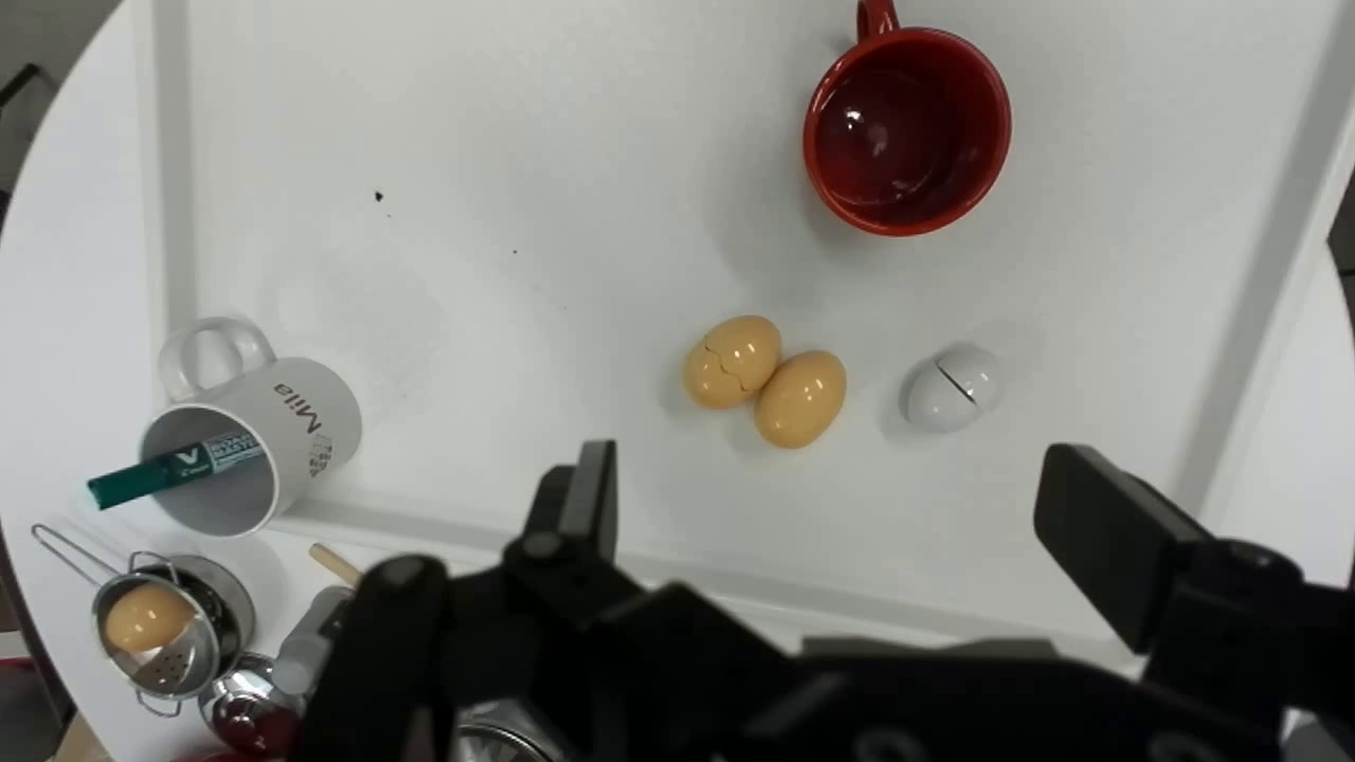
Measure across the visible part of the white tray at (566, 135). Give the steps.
Real size ≈ 66.3 cm
Edges: (157, 330), (1286, 330)
Size in the image = 1286 − 157 = 1129 px
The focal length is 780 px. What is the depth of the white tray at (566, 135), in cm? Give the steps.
Depth = focal length × real size / size in the image = 780 × 66.3 / 1129 = 45.8 cm
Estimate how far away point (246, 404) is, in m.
0.447
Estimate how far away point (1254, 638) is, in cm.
9.2
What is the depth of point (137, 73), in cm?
46.1
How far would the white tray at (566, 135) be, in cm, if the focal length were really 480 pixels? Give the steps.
Depth = focal length × real size / size in the image = 480 × 66.3 / 1129 = 28.2 cm
